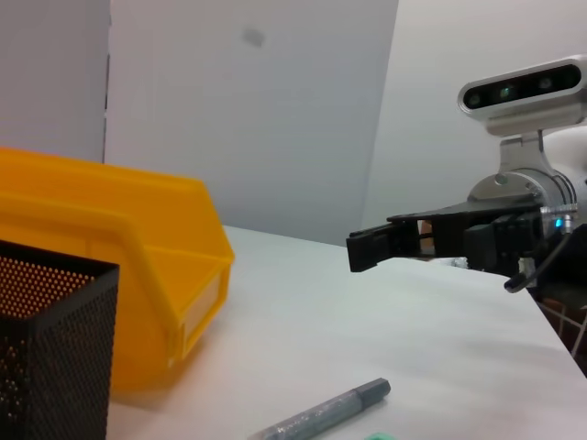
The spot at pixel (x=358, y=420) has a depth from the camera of 36.6cm.
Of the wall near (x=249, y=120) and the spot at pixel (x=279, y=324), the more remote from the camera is the wall near (x=249, y=120).
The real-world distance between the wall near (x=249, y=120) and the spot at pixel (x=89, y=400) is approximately 61.4cm.
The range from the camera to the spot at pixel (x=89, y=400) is 26.9cm.
